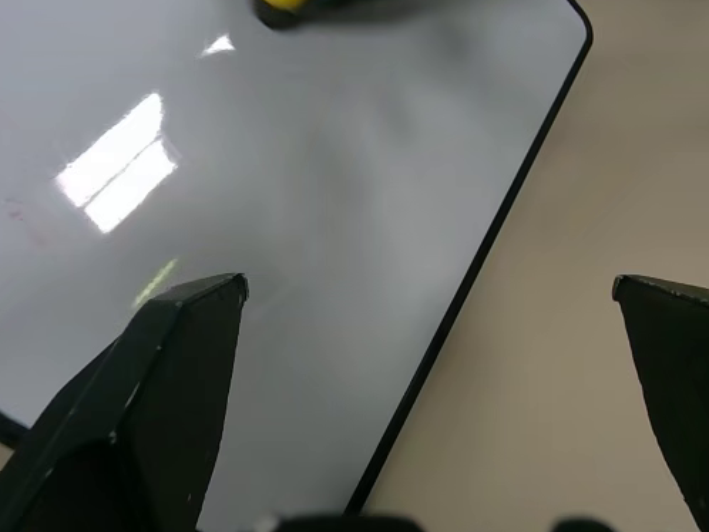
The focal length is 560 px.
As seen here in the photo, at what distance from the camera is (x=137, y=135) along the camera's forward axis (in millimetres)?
154

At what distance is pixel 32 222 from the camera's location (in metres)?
0.139

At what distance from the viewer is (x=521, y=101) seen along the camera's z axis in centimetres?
22.8

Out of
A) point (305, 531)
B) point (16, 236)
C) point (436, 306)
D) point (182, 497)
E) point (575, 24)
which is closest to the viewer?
point (305, 531)

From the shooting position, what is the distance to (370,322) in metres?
0.174

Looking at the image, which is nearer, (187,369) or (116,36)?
(187,369)

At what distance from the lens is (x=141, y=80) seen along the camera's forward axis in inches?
6.19

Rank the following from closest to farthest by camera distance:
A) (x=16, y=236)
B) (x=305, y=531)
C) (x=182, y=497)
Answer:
(x=305, y=531) < (x=182, y=497) < (x=16, y=236)

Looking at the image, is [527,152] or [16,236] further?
[527,152]

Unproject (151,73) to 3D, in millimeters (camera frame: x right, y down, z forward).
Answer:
(-57, -54, 159)

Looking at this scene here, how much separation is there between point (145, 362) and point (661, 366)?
0.075m

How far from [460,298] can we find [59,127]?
12.9cm

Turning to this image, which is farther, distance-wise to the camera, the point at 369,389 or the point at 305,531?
the point at 369,389

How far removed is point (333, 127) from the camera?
18.3cm

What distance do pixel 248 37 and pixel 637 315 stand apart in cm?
14.0

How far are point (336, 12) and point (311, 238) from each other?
3.28 inches

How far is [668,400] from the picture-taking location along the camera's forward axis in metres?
0.084

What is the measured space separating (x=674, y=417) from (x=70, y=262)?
5.26 inches

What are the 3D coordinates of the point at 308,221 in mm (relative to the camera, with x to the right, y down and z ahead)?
(-14, -14, 172)

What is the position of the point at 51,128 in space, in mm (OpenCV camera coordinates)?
(-77, -35, 145)

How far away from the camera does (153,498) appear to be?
6.6 centimetres

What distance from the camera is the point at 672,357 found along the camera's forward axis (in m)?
0.083

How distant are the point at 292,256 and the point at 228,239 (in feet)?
0.063
